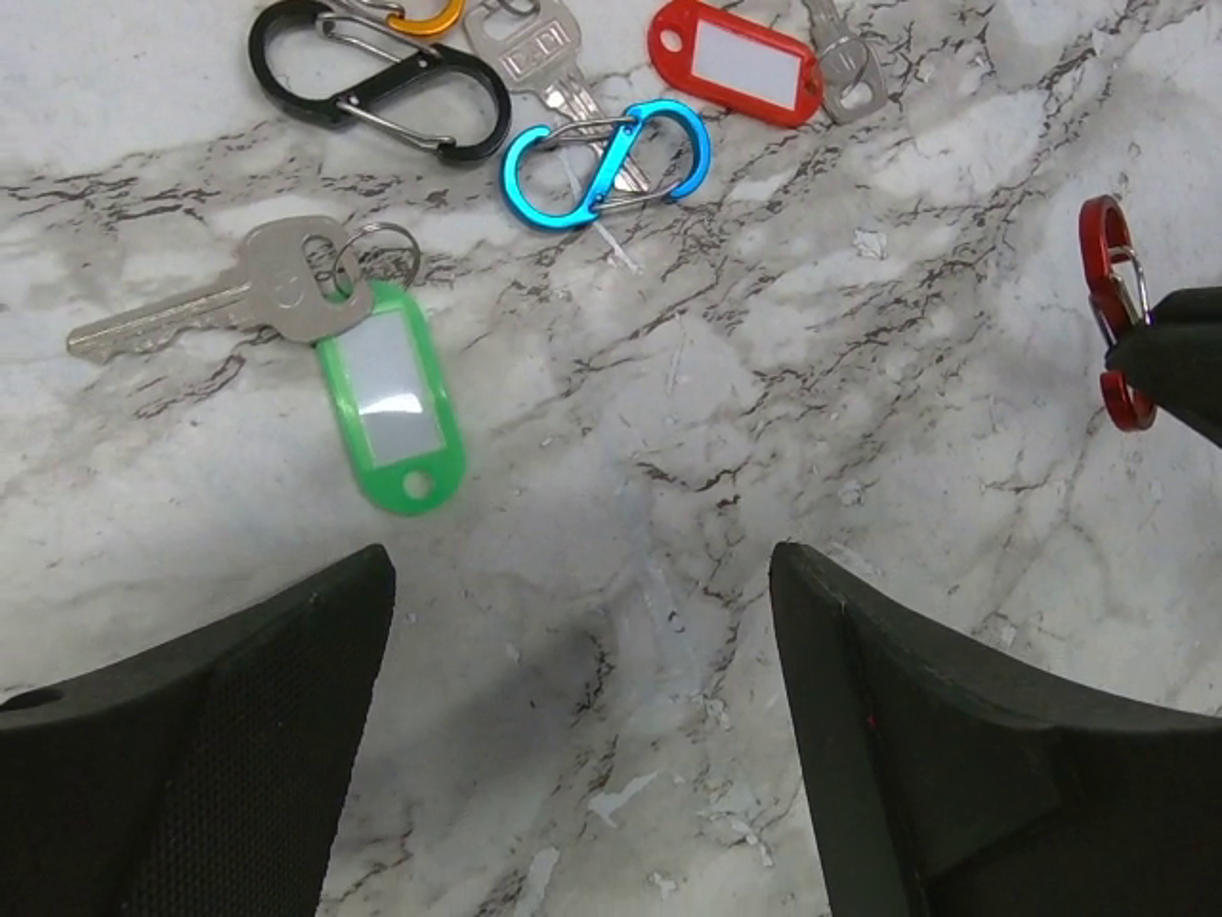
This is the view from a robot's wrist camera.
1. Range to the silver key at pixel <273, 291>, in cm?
14.5 cm
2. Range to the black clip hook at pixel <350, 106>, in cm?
14.6 cm
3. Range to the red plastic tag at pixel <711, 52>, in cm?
18.2 cm
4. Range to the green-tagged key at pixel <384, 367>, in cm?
15.2 cm
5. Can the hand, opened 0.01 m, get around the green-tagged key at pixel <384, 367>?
Nope
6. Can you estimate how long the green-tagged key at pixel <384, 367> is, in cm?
4.1 cm
